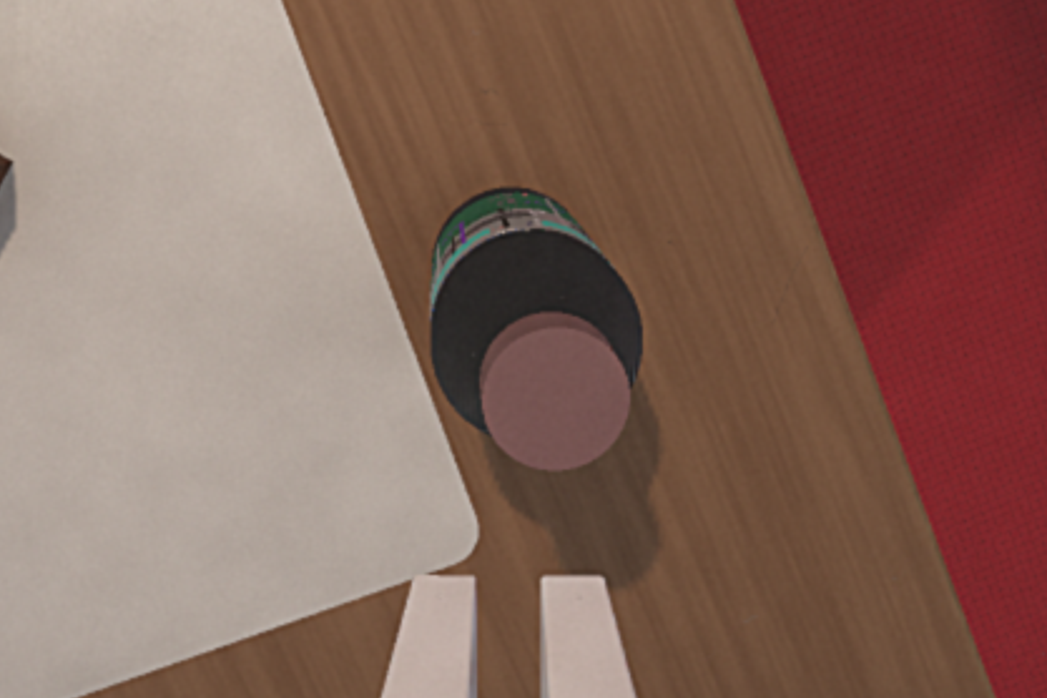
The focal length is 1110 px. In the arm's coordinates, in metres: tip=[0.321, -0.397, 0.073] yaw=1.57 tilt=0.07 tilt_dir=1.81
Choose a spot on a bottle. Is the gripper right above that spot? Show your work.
Bottle: at (533, 330)
Going straight down, the gripper lands at: (469, 333)
Error right in the picture ≈ 0.012 m
Error up in the picture ≈ 0.007 m
Picture right, in the arm's axes = (cos(yaw), sin(yaw)) = (cos(1.57), sin(1.57)) = (0.001, 1.000)
Picture up, in the arm's axes = (-sin(yaw), cos(yaw)) = (-1.000, 0.001)
Move = error right × picture right + error up × picture up = 0.012 × (0.001, 1.000) + 0.007 × (-1.000, 0.001) = (-0.007, 0.012) m
Target = tip + move = (0.321, -0.397) + (-0.007, 0.012) = (0.314, -0.385) m
Distance to move = √((-0.007)² + 0.012²) = 0.014 m
Lined up (within 0.02 m)? 0.014 < 0.02, so yes
